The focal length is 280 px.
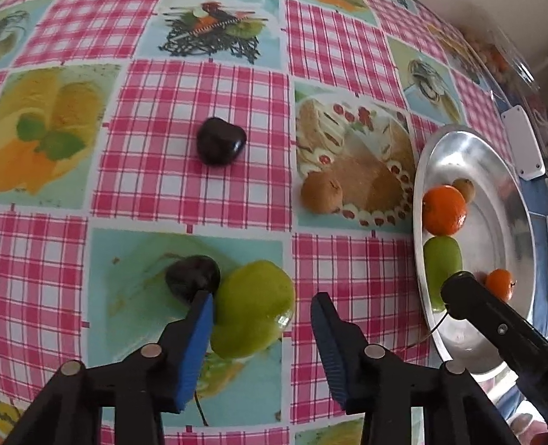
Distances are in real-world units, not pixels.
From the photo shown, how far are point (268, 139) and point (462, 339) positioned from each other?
0.244 m

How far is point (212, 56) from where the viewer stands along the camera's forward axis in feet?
0.600

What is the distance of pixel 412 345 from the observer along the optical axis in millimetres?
180

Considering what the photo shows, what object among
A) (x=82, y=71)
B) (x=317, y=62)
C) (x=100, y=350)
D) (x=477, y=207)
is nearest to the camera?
(x=100, y=350)

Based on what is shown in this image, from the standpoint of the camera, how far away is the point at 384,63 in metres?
0.244

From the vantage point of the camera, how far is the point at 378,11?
275mm

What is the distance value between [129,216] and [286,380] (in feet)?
0.439

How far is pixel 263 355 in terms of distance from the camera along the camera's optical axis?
5.85 inches

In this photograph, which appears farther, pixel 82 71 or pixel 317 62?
pixel 317 62

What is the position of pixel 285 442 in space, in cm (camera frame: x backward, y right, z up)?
(-13.6, 0.9, -13.9)

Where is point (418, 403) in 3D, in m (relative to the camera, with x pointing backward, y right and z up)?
(-0.062, 0.044, -0.054)

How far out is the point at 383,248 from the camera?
0.620 ft

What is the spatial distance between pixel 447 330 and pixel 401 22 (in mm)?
383

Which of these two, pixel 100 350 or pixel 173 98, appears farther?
pixel 173 98

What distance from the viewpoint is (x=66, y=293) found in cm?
12.2

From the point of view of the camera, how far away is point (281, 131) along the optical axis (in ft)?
0.607

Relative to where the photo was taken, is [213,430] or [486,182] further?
[486,182]

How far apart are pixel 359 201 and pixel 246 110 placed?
0.101 m

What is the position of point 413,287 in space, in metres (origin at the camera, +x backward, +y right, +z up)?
(-0.191, 0.107, -0.050)

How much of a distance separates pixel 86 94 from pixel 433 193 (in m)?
0.264

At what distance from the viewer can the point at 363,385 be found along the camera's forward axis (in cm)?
6.6

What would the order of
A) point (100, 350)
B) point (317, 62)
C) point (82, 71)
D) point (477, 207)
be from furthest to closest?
1. point (477, 207)
2. point (317, 62)
3. point (82, 71)
4. point (100, 350)

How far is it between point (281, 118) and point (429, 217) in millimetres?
131
